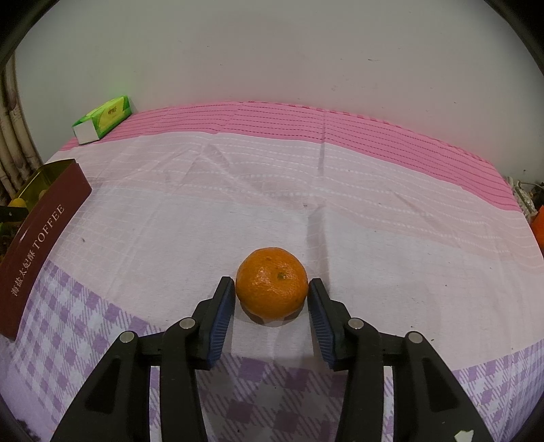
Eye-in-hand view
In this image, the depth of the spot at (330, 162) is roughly 212 millimeters.
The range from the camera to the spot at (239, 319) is 111 millimeters.
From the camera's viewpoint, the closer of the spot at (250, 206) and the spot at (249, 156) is the spot at (250, 206).
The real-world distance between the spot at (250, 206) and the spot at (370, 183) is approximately 123 millimeters.
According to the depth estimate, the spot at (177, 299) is 117 millimeters from the camera.
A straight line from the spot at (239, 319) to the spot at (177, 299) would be 41 millimeters long.
